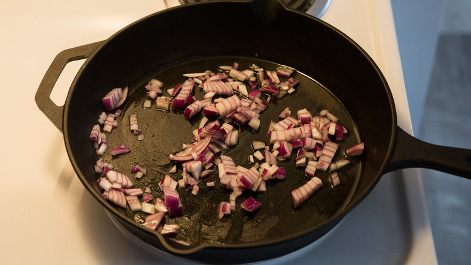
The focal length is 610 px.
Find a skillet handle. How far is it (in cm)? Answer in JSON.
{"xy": [54, 77], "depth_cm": 55.5}
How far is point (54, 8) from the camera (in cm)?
69.6
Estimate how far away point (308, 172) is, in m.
0.571
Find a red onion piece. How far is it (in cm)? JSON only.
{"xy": [189, 150], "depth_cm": 58.2}
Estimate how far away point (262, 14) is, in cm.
63.1
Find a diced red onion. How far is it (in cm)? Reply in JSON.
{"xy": [305, 190], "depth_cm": 55.6}
